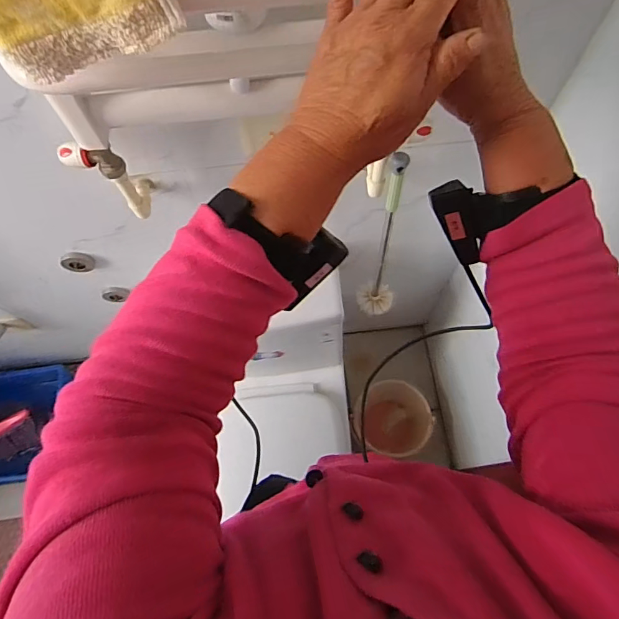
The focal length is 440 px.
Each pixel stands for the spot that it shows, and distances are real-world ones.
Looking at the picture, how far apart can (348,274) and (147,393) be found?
35.02 inches

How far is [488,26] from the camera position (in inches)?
12.10

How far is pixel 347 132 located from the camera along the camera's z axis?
27.9cm

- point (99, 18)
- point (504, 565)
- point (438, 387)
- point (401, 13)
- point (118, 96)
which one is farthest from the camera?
point (438, 387)

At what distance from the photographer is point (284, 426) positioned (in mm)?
1228

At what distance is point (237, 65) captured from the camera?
490 millimetres

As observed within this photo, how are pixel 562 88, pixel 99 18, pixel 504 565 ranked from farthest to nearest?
pixel 562 88 → pixel 99 18 → pixel 504 565

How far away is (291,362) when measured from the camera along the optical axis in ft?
4.003

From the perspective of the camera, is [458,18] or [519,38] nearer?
[458,18]

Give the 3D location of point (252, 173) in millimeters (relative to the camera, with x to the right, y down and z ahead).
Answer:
(-38, -90, 289)

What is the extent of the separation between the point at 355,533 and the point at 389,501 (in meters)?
0.049

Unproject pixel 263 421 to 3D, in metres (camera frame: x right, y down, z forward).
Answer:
(-0.133, 0.322, 1.253)

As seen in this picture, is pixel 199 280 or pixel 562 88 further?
pixel 562 88

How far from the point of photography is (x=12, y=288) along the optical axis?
1098 millimetres

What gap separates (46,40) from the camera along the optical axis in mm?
304

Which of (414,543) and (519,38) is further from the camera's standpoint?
(519,38)

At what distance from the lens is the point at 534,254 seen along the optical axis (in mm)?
342

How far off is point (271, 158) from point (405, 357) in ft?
4.487

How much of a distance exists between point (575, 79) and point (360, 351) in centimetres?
99.3

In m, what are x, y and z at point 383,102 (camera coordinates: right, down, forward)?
(0.046, -0.129, 0.273)

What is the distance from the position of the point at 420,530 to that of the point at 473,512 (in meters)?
0.041

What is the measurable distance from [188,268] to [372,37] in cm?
18.1

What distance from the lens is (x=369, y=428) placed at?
1461 mm
